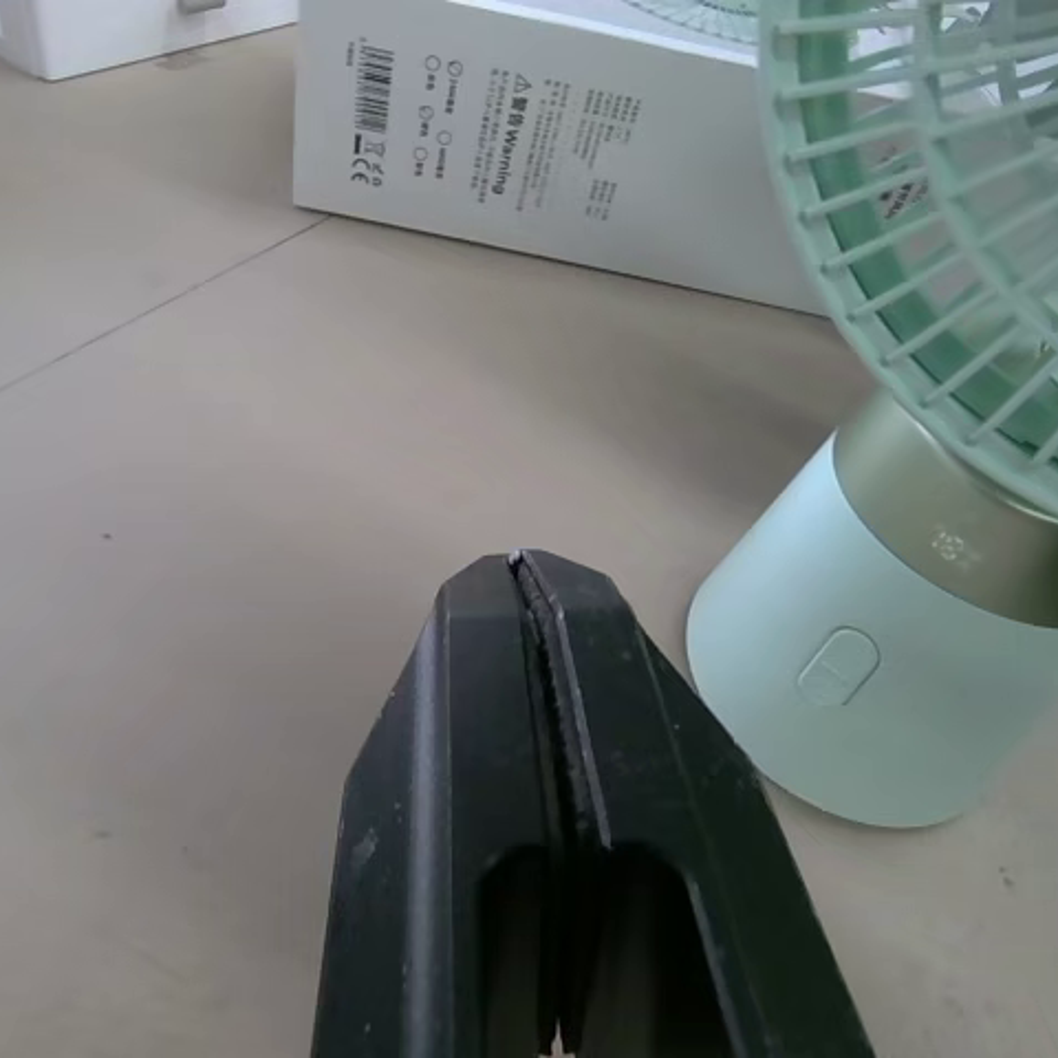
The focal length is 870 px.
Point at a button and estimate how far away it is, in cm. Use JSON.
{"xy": [838, 664], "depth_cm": 18.0}
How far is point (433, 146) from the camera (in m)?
0.310
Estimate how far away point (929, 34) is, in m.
0.116
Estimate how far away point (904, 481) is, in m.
0.165
